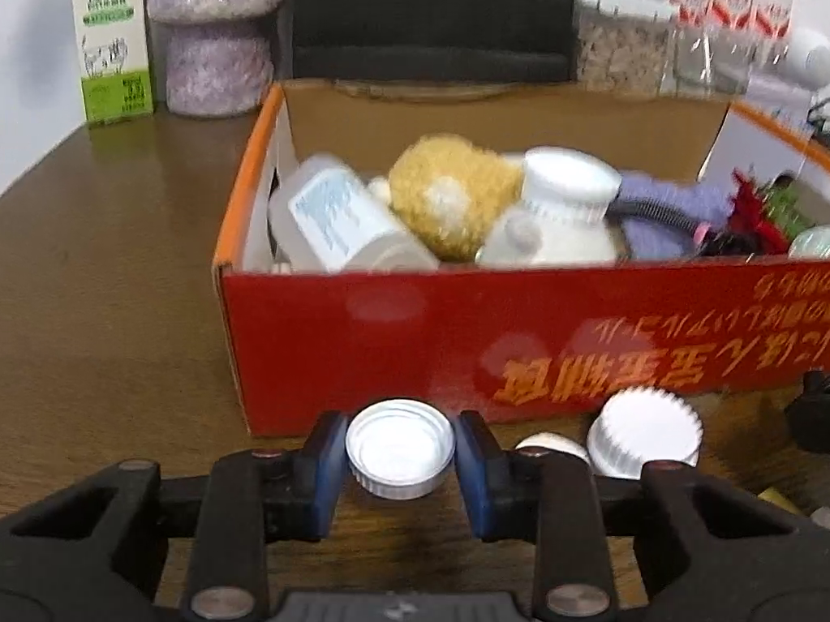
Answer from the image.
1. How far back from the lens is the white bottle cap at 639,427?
19.6 cm
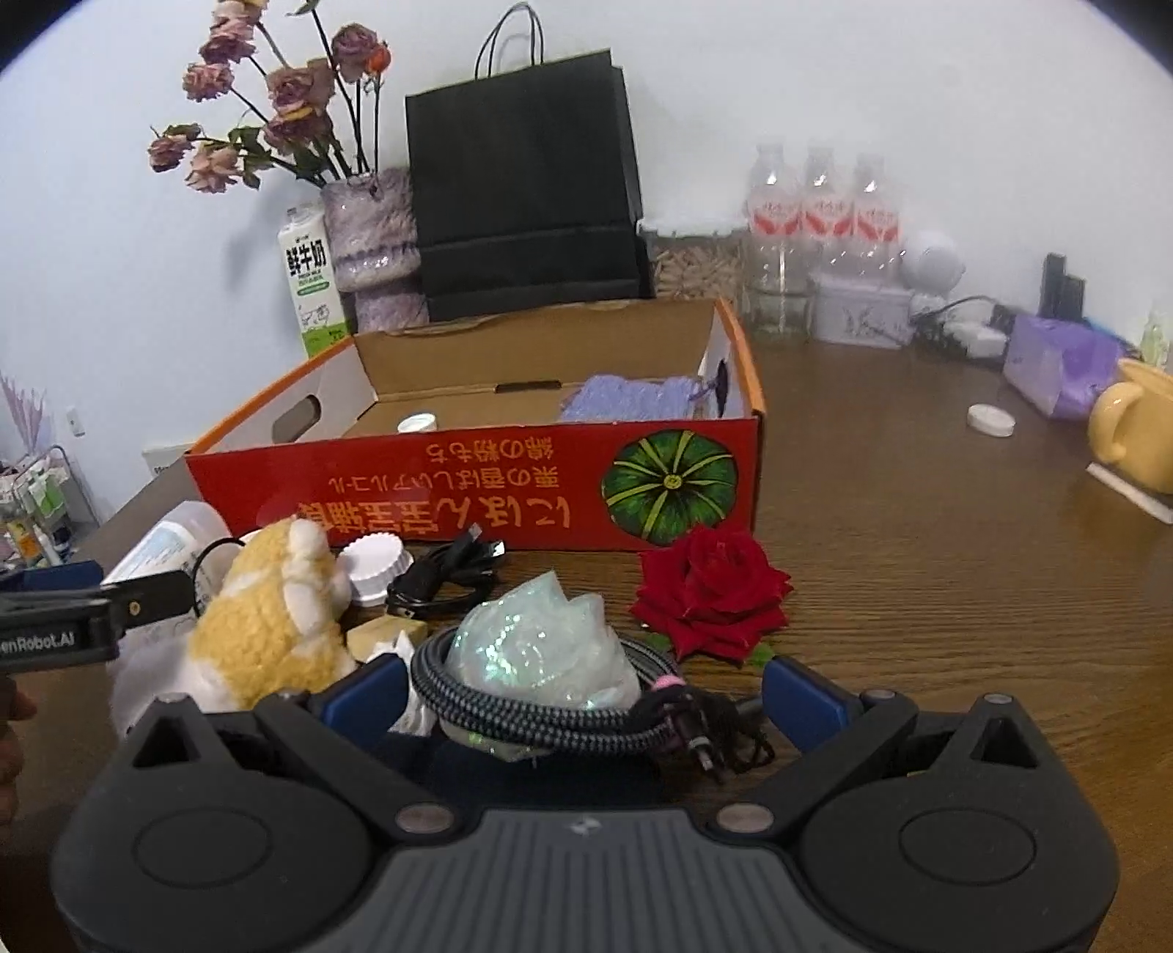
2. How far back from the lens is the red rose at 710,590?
19.4 cm
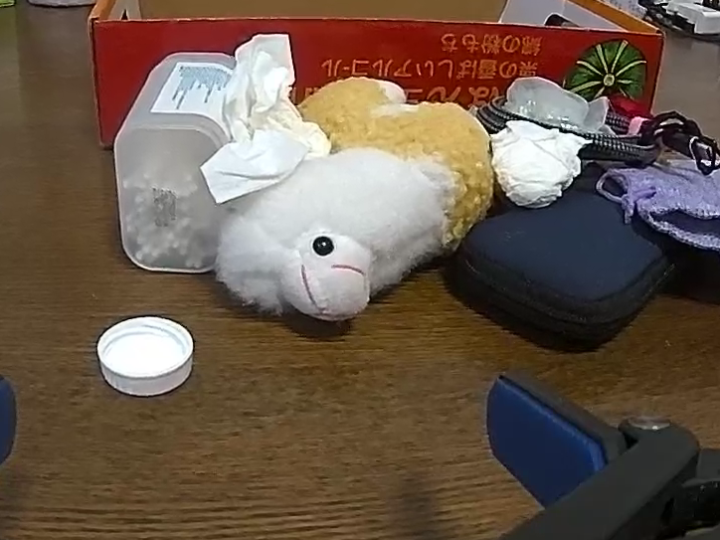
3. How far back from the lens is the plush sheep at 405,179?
26.1 cm
